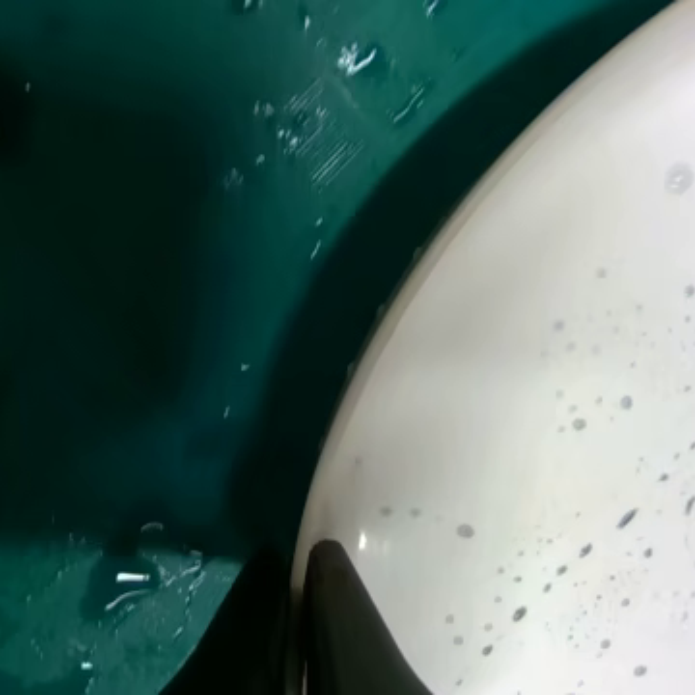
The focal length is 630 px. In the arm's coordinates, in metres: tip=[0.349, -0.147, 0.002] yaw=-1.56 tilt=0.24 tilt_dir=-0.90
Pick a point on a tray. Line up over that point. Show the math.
Tray: at (641, 348)
Where the gripper would land: (285, 553)
Offset right in the image ≈ 0.057 m
Offset up in the image ≈ 0.031 m
Image right, in the arm's axes = (cos(yaw), sin(yaw)) = (cos(-1.56), sin(-1.56)) = (0.011, -1.000)
Image up, in the arm's axes = (-sin(yaw), cos(yaw)) = (1.000, 0.011)
Move = offset right × image right + offset up × image up = 0.057 × (0.011, -1.000) + 0.031 × (1.000, 0.011) = (0.032, -0.057) m
Target = tip + move = (0.349, -0.147) + (0.032, -0.057) = (0.381, -0.204) m
Distance to move = √(0.032² + (-0.057)²) = 0.065 m
Lined up before the move (within 0.02 m)? 0.065 ≥ 0.02, so no
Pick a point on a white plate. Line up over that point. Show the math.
White plate: at (641, 387)
Where the gripper would land: (285, 553)
Offset right in the image ≈ 0.058 m
Offset up in the image ≈ 0.025 m
Image right, in the arm's axes = (cos(yaw), sin(yaw)) = (cos(-1.56), sin(-1.56)) = (0.011, -1.000)
Image up, in the arm's axes = (-sin(yaw), cos(yaw)) = (1.000, 0.011)
Move = offset right × image right + offset up × image up = 0.058 × (0.011, -1.000) + 0.025 × (1.000, 0.011) = (0.026, -0.058) m
Target = tip + move = (0.349, -0.147) + (0.026, -0.058) = (0.375, -0.205) m
Distance to move = √(0.026² + (-0.058)²) = 0.064 m
Lined up before the move (within 0.02 m)? 0.064 ≥ 0.02, so no
